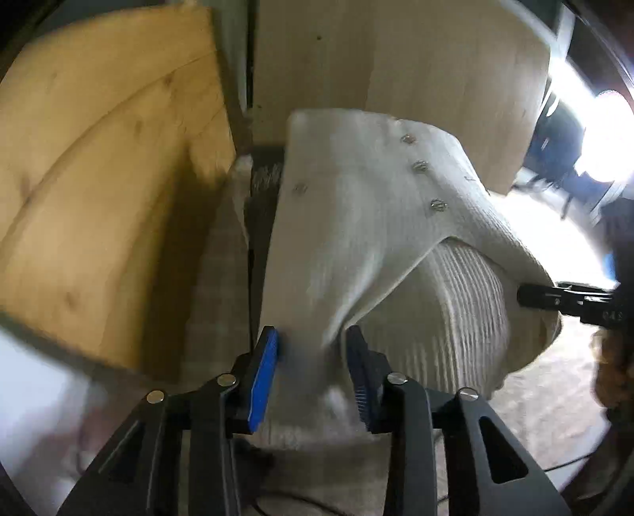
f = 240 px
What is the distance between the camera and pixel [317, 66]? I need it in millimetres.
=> 258
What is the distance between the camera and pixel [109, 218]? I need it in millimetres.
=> 134
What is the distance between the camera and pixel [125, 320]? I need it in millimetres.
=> 150
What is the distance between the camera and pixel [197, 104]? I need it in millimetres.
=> 232
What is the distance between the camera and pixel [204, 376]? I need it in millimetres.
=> 197
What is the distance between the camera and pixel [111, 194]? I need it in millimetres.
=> 133
